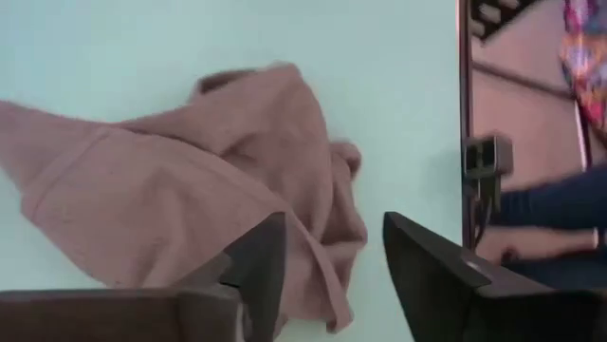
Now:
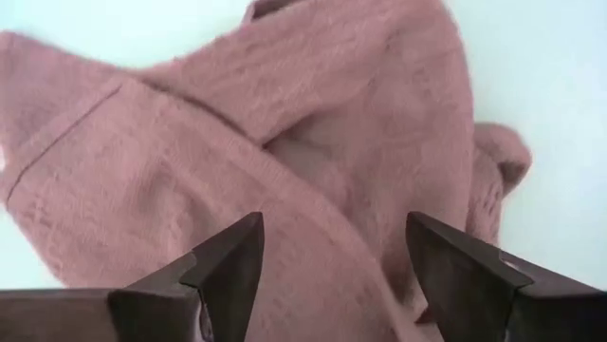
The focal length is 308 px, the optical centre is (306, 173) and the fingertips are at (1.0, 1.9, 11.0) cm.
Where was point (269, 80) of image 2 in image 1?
[219, 122]
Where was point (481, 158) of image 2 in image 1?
[335, 157]
